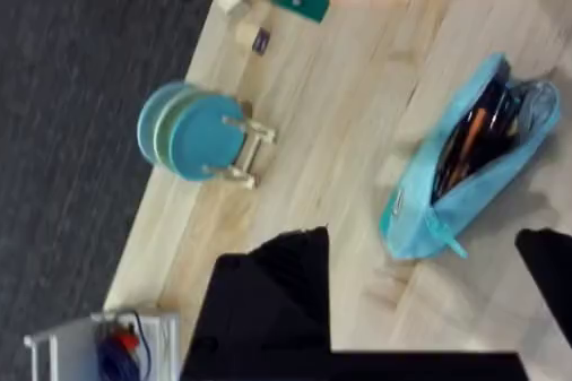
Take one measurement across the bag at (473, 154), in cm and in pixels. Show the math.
Real span ≈ 21.9 cm
Edges: (404, 258), (524, 81)
Apparent span = √((524 - 404)² + (258 - 81)²) = 214 px
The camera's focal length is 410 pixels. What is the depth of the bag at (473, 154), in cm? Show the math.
Depth = focal length · real span / apparent span = 410 · 21.9 / 214 = 42.0 cm
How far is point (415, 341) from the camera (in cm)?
50.0
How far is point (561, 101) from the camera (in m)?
0.445
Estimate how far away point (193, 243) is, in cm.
59.5
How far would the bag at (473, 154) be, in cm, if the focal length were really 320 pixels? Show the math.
Depth = focal length · real span / apparent span = 320 · 21.9 / 214 = 32.7 cm
